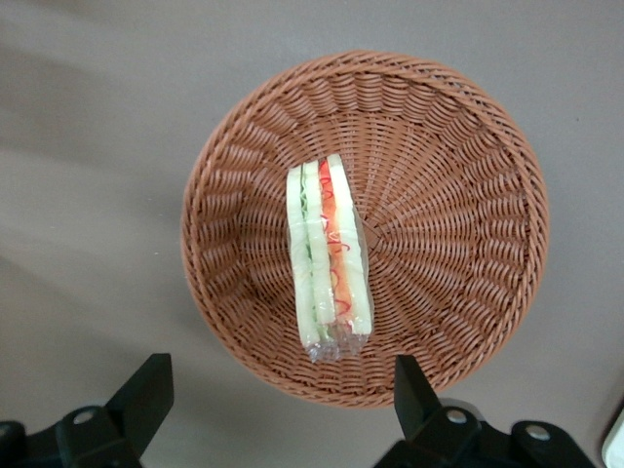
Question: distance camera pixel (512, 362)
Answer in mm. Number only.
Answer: 381

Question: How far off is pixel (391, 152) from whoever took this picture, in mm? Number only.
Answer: 327

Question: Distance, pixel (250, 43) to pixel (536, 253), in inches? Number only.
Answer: 11.6

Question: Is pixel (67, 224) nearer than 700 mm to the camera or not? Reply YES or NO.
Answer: YES.

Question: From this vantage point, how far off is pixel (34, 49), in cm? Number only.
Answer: 33.2

